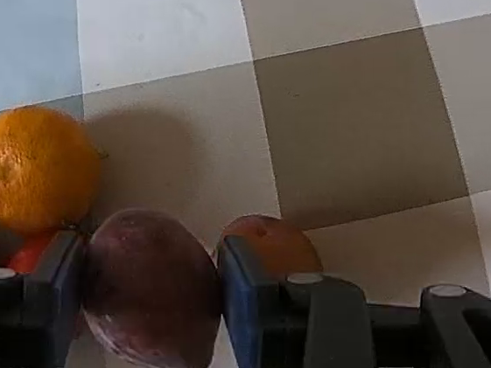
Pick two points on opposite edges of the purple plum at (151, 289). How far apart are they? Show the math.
True span ≈ 3.3 cm
Endpoints: (137, 364), (166, 213)
Span in the image = √((166 − 137)² + (364 − 213)²) = 154 px
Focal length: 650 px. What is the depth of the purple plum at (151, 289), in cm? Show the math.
Distance from the camera = focal length × true span ÷ span in the image = 650 × 3.3 ÷ 154 = 13.9 cm
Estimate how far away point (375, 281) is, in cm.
19.7
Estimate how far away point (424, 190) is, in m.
0.204
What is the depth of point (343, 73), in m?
0.227
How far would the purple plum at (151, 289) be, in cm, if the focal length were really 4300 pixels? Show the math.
Distance from the camera = focal length × true span ÷ span in the image = 4300 × 3.3 ÷ 154 = 92.1 cm
